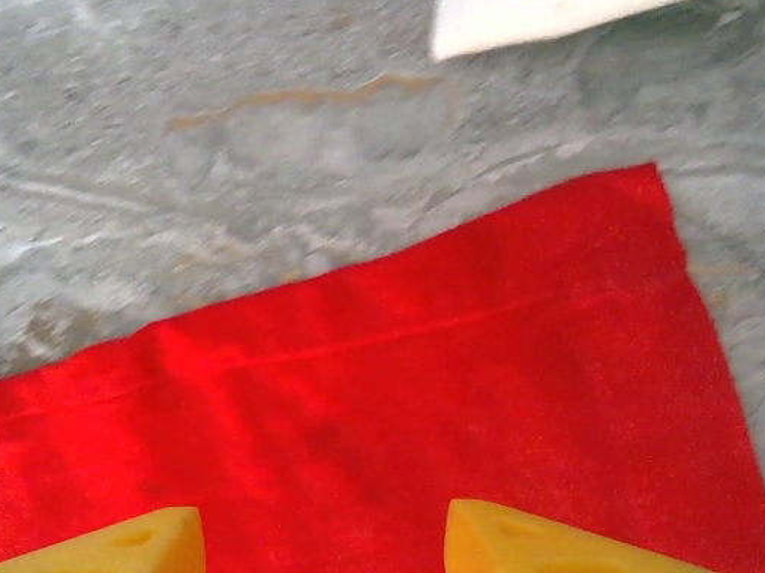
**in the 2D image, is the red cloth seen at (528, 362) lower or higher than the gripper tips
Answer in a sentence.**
In the 2D image, the red cloth seen at (528, 362) appears higher than the gripper tips.

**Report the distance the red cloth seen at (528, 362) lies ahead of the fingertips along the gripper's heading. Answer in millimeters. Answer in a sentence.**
Looking down the gripper's axis, the fingertips are behind the red cloth seen at (528, 362) by 34 millimeters.

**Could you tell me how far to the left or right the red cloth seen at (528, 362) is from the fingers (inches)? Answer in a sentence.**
The left/right displacement of the red cloth seen at (528, 362) relative to the tool tip is 1.7 inches to the right.

